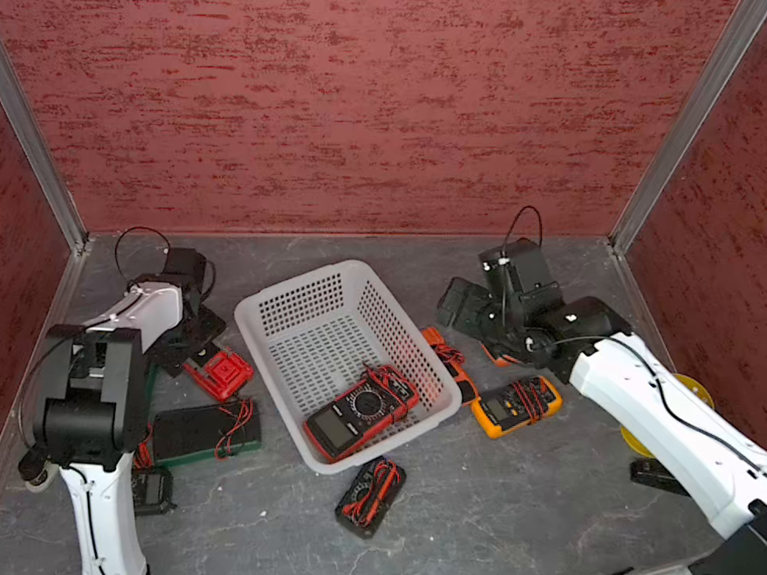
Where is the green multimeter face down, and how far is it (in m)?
(233, 424), 0.910 m
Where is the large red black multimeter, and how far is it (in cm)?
(383, 395), 93.7 cm
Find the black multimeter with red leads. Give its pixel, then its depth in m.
(368, 499), 0.833 m
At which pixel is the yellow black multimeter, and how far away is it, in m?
(500, 411), 0.939 m
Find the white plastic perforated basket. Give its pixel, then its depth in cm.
(353, 328), 107.2 cm
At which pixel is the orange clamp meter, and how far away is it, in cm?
(453, 357), 98.3 cm
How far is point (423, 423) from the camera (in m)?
0.845
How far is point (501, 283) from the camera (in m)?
0.631
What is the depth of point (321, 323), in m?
1.083
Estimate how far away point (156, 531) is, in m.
0.847
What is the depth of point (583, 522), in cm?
86.4
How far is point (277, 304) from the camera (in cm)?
102.0
